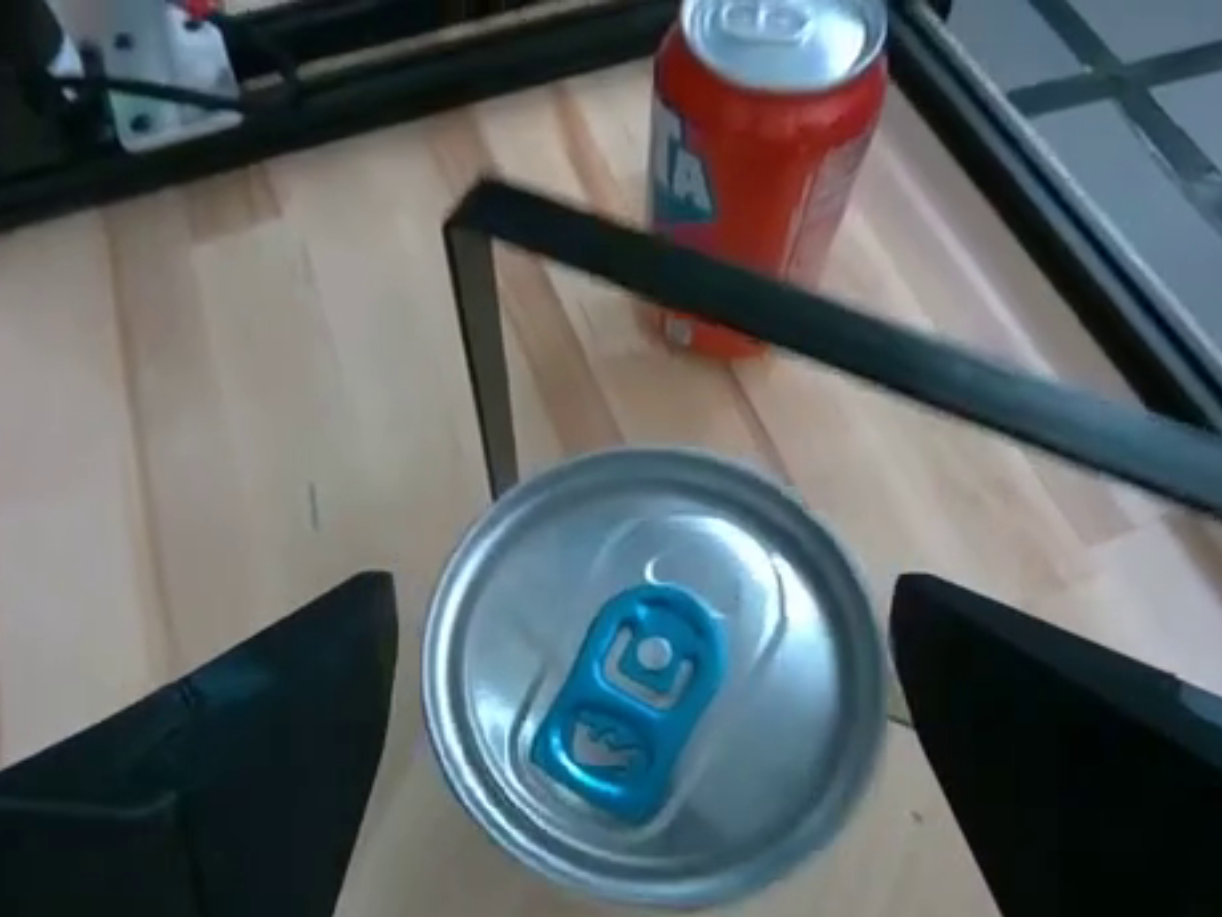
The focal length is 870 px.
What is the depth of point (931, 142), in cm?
38.0
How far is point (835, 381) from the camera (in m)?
0.323
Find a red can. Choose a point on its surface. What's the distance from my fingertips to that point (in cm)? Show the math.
Where the fingertips would meet: at (665, 625), depth ~ 10.9 cm
Red can: at (763, 163), depth ~ 23.7 cm
Forward = object depth - fingertip depth = 23.7 - 10.9 = 12.8 cm
Right of the fingertips ~ 3.9 cm
Down from the fingertips ~ -10.4 cm
Distance = sqrt(forward**2 + right**2 + down**2) = sqrt(12.8**2 + 3.9**2 + (-10.4)**2) = 16.9 cm
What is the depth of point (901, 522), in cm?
29.8
